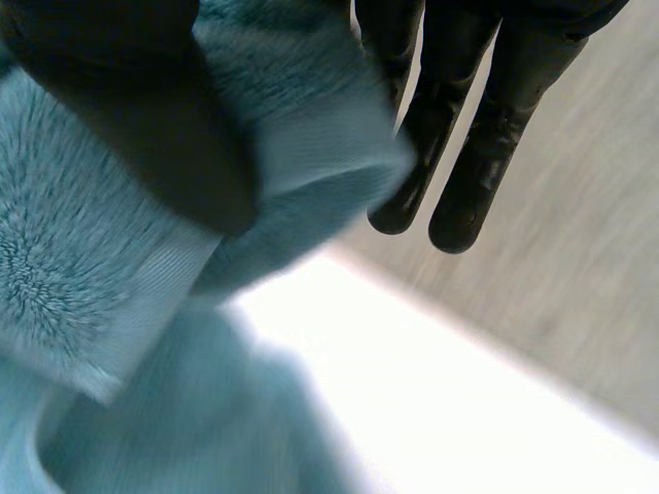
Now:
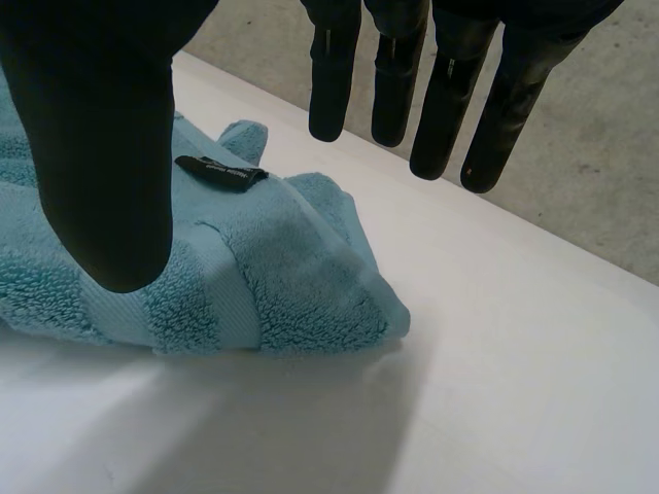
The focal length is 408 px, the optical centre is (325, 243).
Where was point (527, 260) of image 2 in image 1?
out of view
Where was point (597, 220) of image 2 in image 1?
out of view
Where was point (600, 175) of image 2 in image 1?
out of view
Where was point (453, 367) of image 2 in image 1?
out of view
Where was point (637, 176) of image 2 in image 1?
out of view
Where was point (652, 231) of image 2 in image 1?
out of view
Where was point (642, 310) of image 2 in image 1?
out of view
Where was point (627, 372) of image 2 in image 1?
out of view
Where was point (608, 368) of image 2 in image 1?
out of view
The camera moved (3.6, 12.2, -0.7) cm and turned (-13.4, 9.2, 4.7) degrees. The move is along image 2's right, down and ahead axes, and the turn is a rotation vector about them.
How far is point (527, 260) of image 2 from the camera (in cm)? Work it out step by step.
Match in image 1: out of view, so can't triangulate
Depth ≈ 55.2 cm
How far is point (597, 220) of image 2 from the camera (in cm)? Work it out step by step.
Match in image 1: out of view, so can't triangulate
Depth ≈ 60.8 cm
